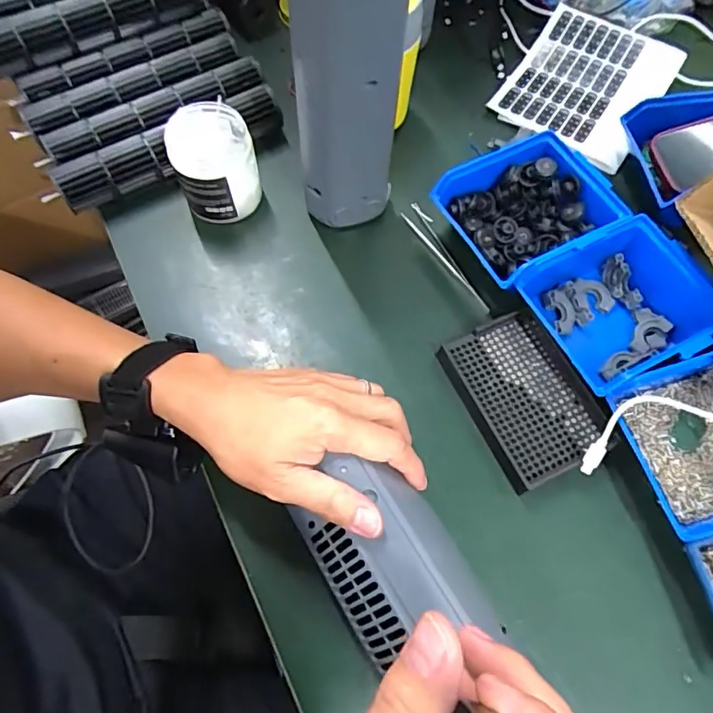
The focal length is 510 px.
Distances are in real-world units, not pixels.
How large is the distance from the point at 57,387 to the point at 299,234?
0.263 m

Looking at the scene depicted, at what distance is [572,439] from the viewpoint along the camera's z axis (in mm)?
407

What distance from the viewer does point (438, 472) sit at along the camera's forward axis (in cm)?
41.6

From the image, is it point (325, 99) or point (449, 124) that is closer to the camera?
point (325, 99)

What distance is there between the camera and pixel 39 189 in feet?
3.358

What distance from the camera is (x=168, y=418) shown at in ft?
1.085

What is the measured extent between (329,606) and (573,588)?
0.181 metres

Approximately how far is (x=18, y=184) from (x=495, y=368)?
40.67 inches

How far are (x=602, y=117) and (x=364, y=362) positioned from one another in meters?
0.405

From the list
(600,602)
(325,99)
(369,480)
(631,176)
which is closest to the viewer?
(369,480)

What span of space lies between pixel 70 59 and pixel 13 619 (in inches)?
20.74

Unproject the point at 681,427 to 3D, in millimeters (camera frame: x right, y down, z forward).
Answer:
(261, 57, 408)

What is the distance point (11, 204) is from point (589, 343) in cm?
111.6

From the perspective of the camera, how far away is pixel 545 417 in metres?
0.417

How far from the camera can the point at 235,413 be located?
0.320 m

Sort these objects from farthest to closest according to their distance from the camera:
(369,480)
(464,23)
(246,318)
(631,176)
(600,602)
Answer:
1. (464,23)
2. (631,176)
3. (246,318)
4. (600,602)
5. (369,480)

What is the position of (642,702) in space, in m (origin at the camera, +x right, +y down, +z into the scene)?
(0.199, 0.240, 0.353)

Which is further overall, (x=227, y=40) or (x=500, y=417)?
(x=227, y=40)

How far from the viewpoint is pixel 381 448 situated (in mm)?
324

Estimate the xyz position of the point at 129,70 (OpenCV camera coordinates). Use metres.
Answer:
(-0.234, -0.296, 0.525)

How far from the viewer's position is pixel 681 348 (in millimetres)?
383

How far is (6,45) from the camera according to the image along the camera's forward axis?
1.660ft

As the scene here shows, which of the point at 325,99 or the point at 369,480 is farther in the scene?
the point at 325,99
